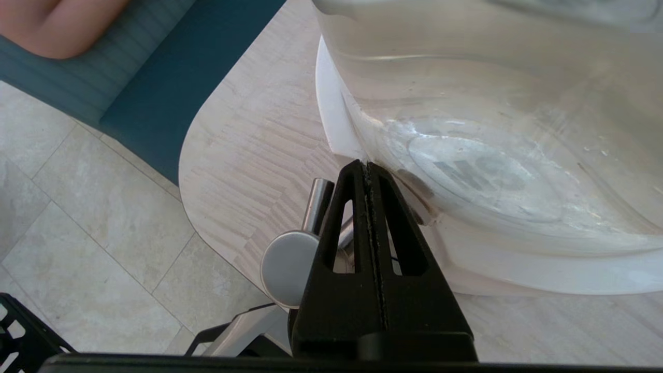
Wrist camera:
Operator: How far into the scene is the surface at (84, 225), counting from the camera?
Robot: Approx. 1.40 m.
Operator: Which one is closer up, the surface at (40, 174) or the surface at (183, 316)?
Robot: The surface at (183, 316).
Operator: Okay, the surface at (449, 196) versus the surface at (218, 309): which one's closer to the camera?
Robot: The surface at (449, 196).
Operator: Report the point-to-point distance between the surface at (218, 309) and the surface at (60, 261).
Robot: Approx. 0.80 m.
